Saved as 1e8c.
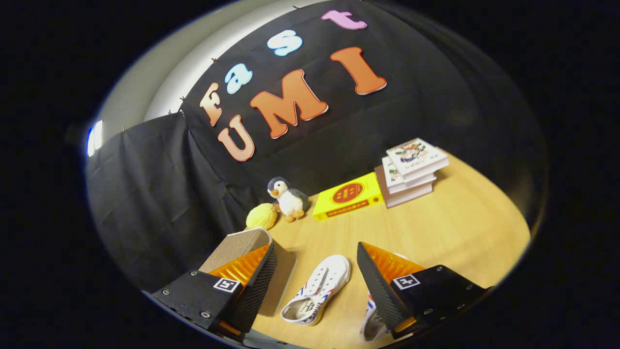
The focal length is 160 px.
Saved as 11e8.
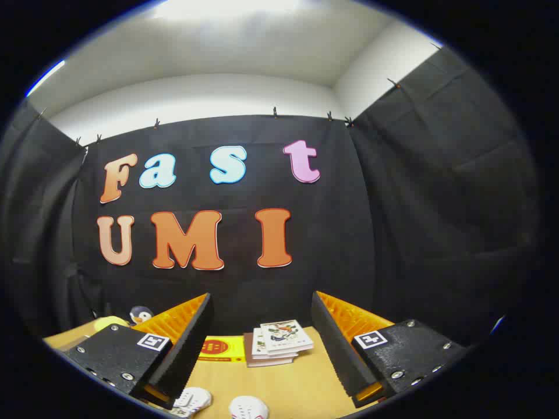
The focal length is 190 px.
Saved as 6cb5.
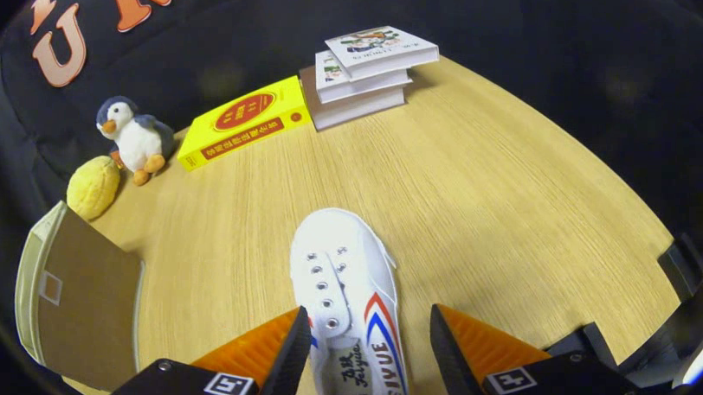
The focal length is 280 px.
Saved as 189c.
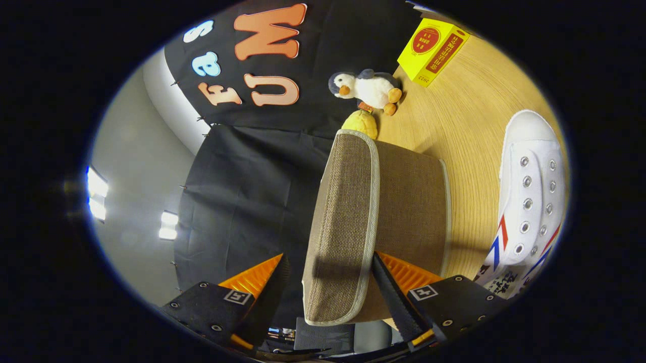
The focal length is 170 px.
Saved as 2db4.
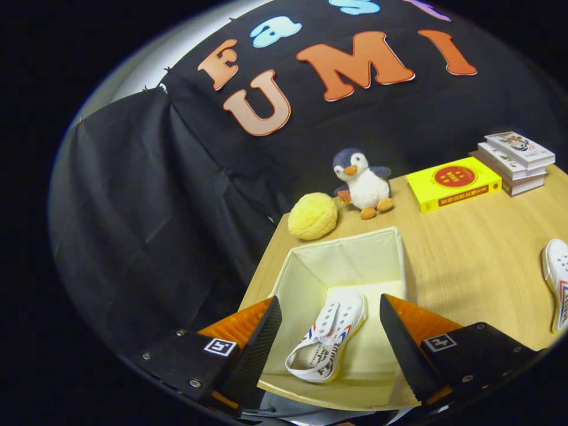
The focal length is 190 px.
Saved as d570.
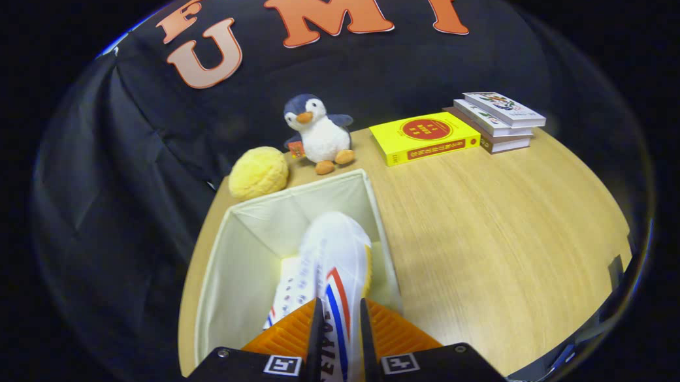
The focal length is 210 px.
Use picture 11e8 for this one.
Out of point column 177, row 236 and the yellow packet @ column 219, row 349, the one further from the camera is point column 177, row 236.
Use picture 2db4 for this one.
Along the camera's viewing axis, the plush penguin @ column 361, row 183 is 0.504 meters out.
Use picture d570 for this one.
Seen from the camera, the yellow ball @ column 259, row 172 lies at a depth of 0.476 meters.
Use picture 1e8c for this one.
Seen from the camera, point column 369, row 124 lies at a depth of 0.660 meters.
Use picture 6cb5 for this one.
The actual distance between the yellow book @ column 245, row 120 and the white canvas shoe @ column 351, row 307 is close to 0.422 meters.
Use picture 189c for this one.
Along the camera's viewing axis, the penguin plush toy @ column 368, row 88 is 0.373 meters out.
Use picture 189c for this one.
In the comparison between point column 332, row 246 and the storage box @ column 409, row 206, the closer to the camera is point column 332, row 246.
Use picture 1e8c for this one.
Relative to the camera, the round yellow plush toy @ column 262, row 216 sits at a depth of 0.691 meters.
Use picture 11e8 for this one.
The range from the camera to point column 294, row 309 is 0.779 meters.
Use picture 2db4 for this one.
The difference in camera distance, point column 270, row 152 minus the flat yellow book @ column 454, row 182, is 0.506 meters.
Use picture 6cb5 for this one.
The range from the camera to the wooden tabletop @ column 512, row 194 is 0.262 meters.
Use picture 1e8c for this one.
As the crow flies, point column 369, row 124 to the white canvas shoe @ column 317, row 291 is 0.730 meters.
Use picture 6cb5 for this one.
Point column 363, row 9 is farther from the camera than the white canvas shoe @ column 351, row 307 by 0.383 meters.
